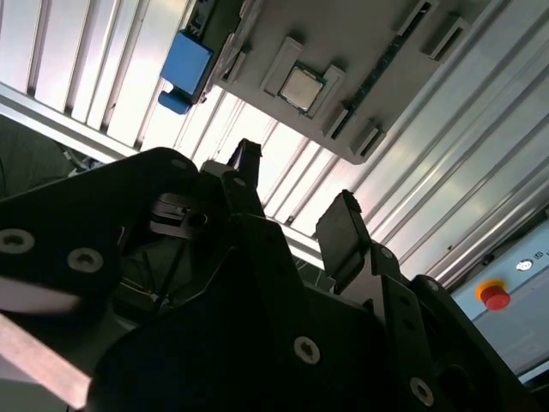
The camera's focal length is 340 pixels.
1. Depth to the spot at pixel column 27, row 164, please. (in millimeters)
1345
2. Tell me how far it is between the spot at pixel column 27, row 164 and the spot at pixel column 258, row 54. (in millimeters)
1409
3. For the spot at pixel column 258, row 54 and the spot at pixel column 253, row 232, which is farther from the camera?
spot at pixel column 258, row 54
4. Along the viewing direction, how far away is the spot at pixel column 232, row 230 in millimeters?
92
5. Estimate depth: the spot at pixel column 356, row 84. (in millimeters)
330
6. Work out how far the spot at pixel column 280, row 215 is from the camera's viewpoint. (in millimeters)
425
7. Tell me the distance between the camera and the spot at pixel column 279, row 173. (in millimeters)
395
